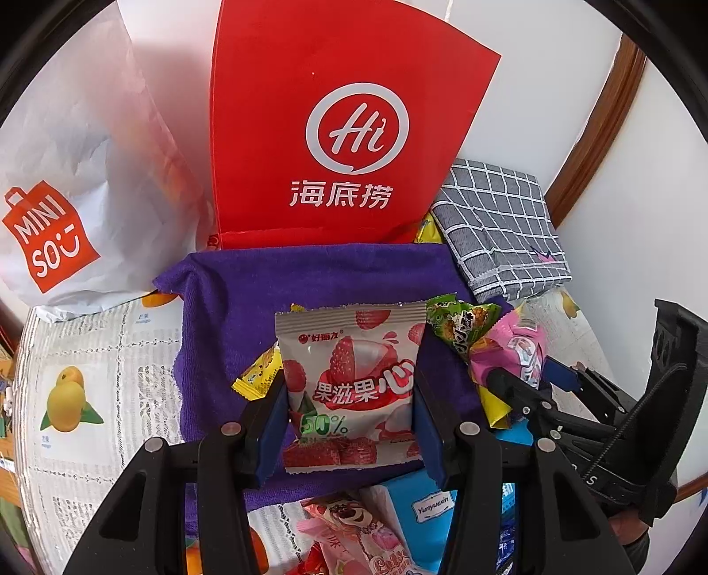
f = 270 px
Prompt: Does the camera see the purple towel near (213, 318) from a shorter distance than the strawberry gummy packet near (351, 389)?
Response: No.

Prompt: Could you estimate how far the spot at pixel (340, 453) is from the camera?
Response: Depth: 9.6 centimeters.

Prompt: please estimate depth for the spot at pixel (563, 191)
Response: 45.8 centimeters from the camera.

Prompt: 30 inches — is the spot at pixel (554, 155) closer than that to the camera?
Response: Yes.

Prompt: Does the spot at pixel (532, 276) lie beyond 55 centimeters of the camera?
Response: No.

